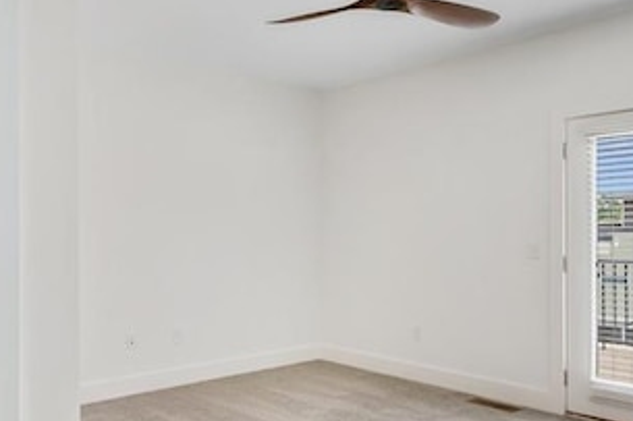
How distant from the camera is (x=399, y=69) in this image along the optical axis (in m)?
5.32

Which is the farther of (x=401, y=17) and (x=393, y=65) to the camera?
(x=393, y=65)

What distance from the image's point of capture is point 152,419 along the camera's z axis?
3.91 metres

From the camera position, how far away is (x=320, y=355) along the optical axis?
5.98m

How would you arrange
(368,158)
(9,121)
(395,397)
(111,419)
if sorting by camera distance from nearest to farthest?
(9,121) < (111,419) < (395,397) < (368,158)

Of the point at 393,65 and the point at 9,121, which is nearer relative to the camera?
the point at 9,121

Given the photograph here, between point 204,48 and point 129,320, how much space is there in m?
2.27

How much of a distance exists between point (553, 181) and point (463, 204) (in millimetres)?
742

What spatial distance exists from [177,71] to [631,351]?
3992mm

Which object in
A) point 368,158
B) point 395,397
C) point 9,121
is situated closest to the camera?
point 9,121

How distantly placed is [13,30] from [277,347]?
4.60 meters

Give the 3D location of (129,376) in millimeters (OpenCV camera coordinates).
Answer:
(-1519, 1338, 4538)

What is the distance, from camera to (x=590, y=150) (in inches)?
168

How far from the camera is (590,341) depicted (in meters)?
4.23

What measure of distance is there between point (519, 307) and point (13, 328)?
3.91 m

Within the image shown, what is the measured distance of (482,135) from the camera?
191 inches

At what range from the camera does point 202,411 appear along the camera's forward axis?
4133 millimetres

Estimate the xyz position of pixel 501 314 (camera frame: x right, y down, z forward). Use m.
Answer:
(1.40, 0.81, 4.68)

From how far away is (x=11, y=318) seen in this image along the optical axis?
4.69ft

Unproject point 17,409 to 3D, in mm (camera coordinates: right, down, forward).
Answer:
(-784, 520, 1440)

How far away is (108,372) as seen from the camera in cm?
443

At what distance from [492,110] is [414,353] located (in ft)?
7.08

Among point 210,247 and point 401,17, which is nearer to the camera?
point 401,17
